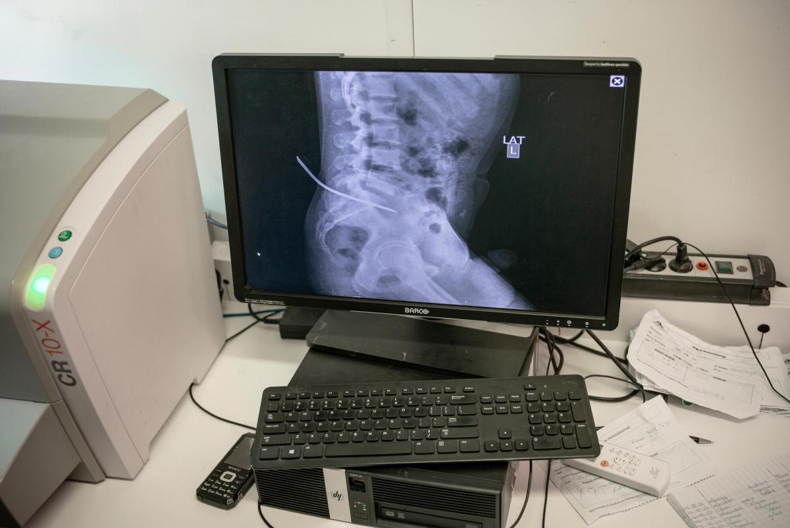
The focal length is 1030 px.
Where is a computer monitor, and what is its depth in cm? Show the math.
Position in the image: (430, 184)
Edge pixels: (222, 165), (627, 197)
Size in pixels = √((627 − 222)² + (197 − 165)²) = 406 px
Physical size ≈ 52.2 cm
Distance = focal length × physical size / size in pixels = 1030 × 52.2 / 406 = 132.4 cm
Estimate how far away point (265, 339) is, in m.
1.613
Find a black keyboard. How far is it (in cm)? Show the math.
Position in the image: (425, 422)
Edge pixels: (257, 432), (591, 416)
Size in pixels = √((591 − 257)² + (432 − 416)²) = 334 px
Physical size ≈ 42.5 cm
Distance = focal length × physical size / size in pixels = 1030 × 42.5 / 334 = 131.1 cm
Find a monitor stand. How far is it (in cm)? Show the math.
Position in the image: (407, 350)
Edge pixels: (311, 347), (530, 353)
Size in pixels = √((530 − 311)² + (353 − 347)²) = 219 px
Physical size ≈ 30.8 cm
Distance = focal length × physical size / size in pixels = 1030 × 30.8 / 219 = 144.9 cm
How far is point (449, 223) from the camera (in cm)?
133.1
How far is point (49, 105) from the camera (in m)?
1.405
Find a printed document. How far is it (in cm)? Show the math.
Position in the image: (704, 369)
Edge pixels: (631, 345), (789, 392)
Size in pixels = √((789 − 631)² + (392 − 345)²) = 165 px
Physical size ≈ 23.5 cm
Distance = focal length × physical size / size in pixels = 1030 × 23.5 / 165 = 146.7 cm
